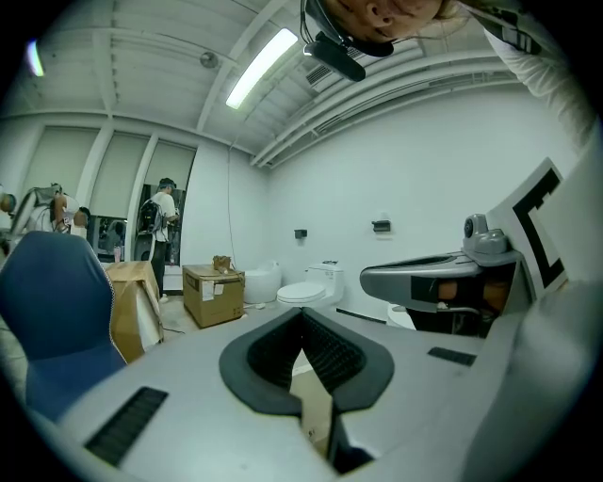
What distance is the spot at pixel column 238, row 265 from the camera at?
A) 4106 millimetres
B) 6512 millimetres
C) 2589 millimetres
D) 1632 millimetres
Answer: C
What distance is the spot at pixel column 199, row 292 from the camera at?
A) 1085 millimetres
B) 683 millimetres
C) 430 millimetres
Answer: A
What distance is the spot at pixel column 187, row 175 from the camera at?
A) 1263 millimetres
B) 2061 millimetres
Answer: B
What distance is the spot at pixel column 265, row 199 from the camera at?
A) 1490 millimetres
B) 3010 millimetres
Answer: B
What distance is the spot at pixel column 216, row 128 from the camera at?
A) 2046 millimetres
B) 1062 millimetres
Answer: A
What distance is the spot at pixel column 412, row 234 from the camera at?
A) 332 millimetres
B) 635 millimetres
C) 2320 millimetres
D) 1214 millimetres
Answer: D
